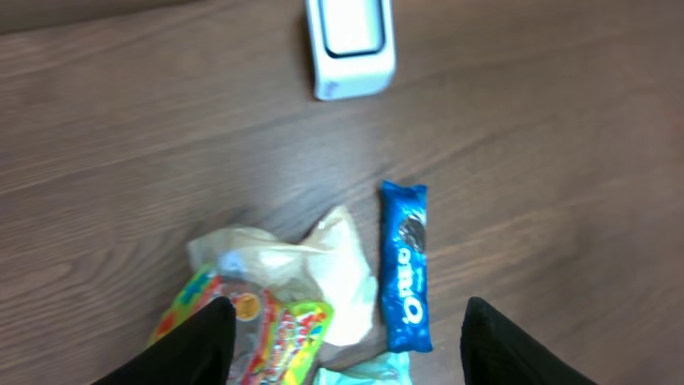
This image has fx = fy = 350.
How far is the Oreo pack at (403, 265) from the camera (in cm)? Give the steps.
True span ~ 18.6 cm
Endpoints: (401, 186), (407, 351)
Apparent span = sqrt((407 - 401)**2 + (351 - 186)**2) = 165 px
Distance = focal length * true span / apparent span = 350 * 18.6 / 165 = 39.5 cm
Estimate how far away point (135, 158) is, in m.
0.383
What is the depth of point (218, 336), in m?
0.089
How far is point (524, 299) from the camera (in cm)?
45.5
